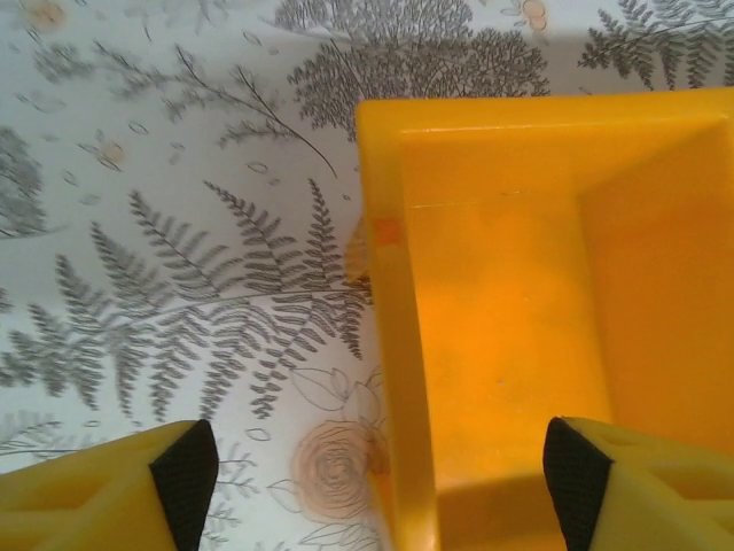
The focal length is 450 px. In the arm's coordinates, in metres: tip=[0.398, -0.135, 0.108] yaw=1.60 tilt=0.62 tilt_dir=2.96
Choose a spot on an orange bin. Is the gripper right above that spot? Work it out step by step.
Orange bin: at (505, 299)
Spot straight below the gripper: (344, 394)
Gap right in the image ~ 0.070 m
Gap up in the image ~ 0.039 m
Image right, in the arm's axes = (cos(yaw), sin(yaw)) = (cos(1.60), sin(1.60)) = (-0.029, 1.000)
Image up, in the arm's axes = (-sin(yaw), cos(yaw)) = (-1.000, -0.029)
Move = gap right * image right + gap up * image up = 0.070 * (-0.029, 1.000) + 0.039 * (-1.000, -0.029) = (-0.041, 0.069) m
Target = tip + move = (0.398, -0.135) + (-0.041, 0.069) = (0.357, -0.066) m
Length of the move = sqrt((-0.041)**2 + 0.069**2) = 0.080 m
Lined up (within 0.02 m)? 0.080 >= 0.02, so no
